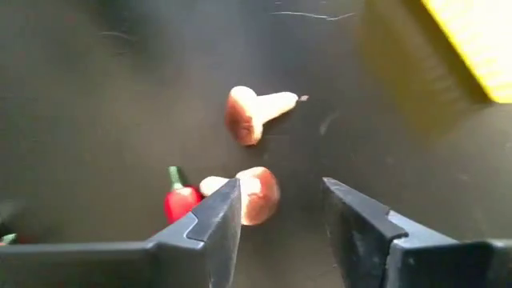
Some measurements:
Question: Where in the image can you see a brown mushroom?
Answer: 252,194

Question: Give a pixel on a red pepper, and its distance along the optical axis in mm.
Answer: 180,199, 131 millimetres

